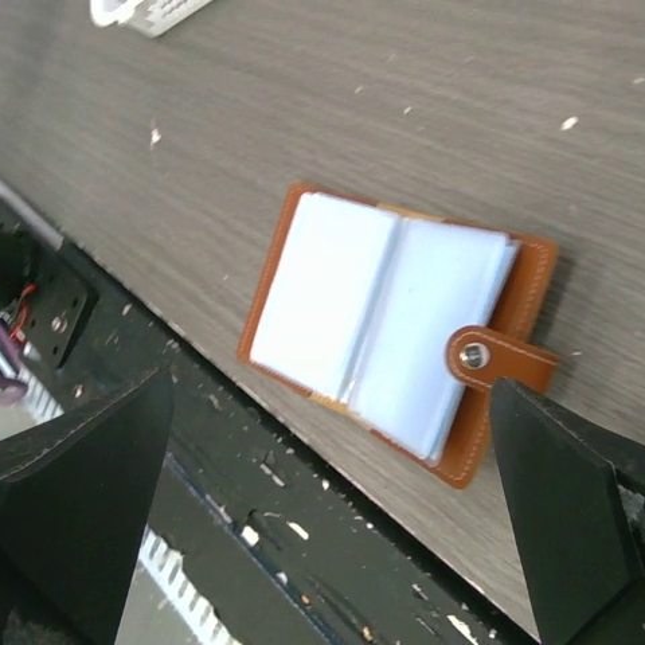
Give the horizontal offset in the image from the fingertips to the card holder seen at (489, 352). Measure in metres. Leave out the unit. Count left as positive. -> -0.057
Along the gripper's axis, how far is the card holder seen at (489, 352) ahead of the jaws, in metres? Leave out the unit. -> 0.042
